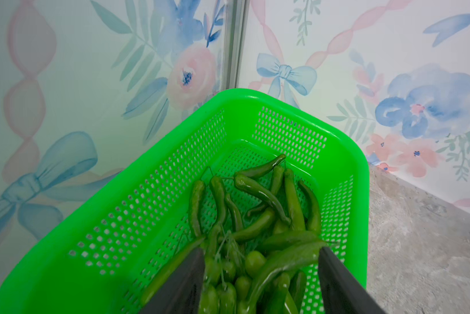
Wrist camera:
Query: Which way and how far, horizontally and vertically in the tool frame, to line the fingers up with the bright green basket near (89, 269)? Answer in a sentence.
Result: The gripper should go 164 mm to the left and 93 mm down.
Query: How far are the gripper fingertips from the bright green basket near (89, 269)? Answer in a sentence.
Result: Measured at the fingertips, my distance to the bright green basket is 195 mm.
